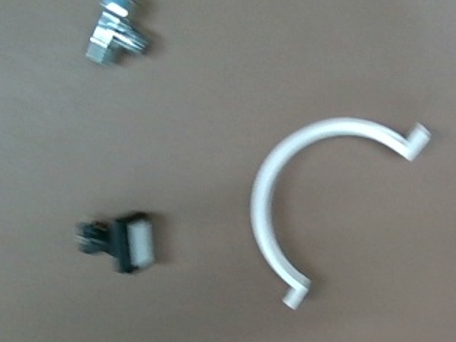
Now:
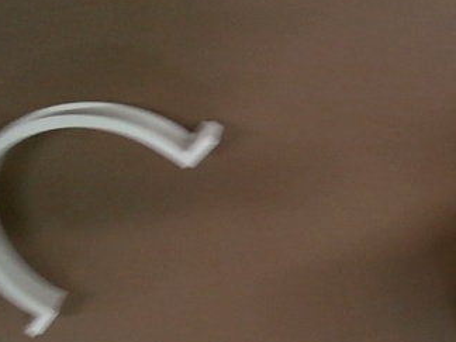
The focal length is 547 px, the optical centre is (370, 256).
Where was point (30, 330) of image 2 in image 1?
[287, 301]
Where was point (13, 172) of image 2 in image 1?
[287, 178]
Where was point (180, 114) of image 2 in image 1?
[397, 123]
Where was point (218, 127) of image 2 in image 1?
[426, 129]
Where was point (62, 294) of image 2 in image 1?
[309, 279]
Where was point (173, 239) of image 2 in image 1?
[391, 228]
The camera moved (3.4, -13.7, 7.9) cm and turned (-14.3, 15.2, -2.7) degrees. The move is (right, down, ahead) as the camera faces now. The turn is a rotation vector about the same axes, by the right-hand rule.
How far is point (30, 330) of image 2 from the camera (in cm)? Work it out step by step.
Match in image 1: (287, 301)
Lens distortion: small
Without the rotation = (287, 301) rotated by (14.3, -15.2, 2.7) degrees = (127, 153)
Parallax in y = 153 - 330 = -177 px
Pixels from centre = 153 - 256 = -103 px
Depth = (focal length * move down - pixels from centre * move ahead) / parallax = (547 * (-13.7) - (-103) * 7.9) / (-177) = (-7493.9 - (-813.7)) / (-177) = -6680.2 / (-177) = 37.7 cm
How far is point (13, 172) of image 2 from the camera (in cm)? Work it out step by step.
Match in image 1: (287, 178)
Lens distortion: small
Without the rotation = (287, 178) rotated by (14.3, -15.2, 2.7) degrees = (123, 8)
Parallax in y = 8 - 172 = -164 px
Pixels from centre = 8 - 256 = -248 px
Depth = (focal length * move down - pixels from centre * move ahead) / parallax = (547 * (-13.7) - (-248) * 7.9) / (-164) = (-7493.9 - (-1959.2)) / (-164) = -5534.7 / (-164) = 33.7 cm
